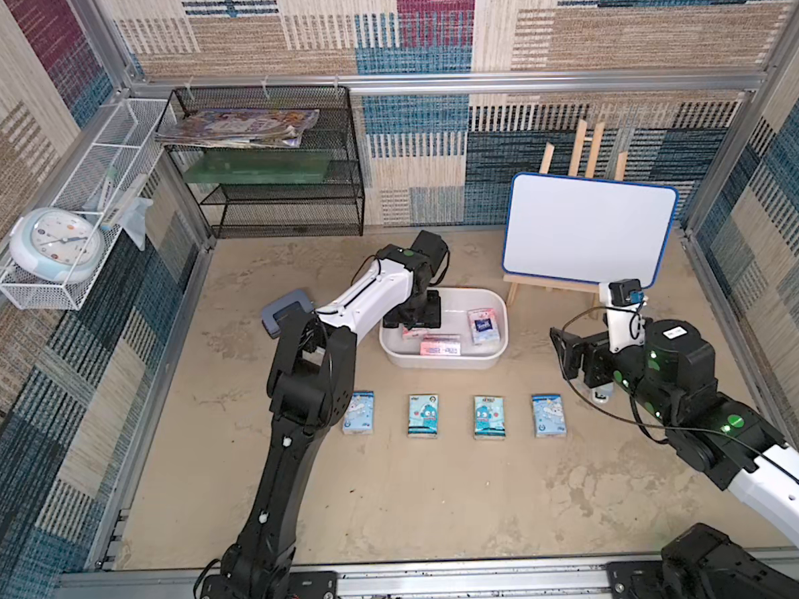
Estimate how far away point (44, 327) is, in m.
0.75
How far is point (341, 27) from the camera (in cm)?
88.5
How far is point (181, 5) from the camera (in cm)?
84.7
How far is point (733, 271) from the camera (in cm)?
111.5
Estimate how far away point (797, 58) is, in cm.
90.5
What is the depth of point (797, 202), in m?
0.91
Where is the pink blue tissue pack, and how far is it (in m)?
(484, 328), 1.015 m
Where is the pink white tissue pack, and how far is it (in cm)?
(429, 347), 92.7 cm
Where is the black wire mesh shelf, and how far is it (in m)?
(272, 161), 1.085 m
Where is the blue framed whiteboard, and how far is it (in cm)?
(555, 226), 95.4 cm
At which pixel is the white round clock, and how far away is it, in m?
(60, 245), 0.686 m
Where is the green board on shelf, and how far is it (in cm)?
(211, 165), 101.7 cm
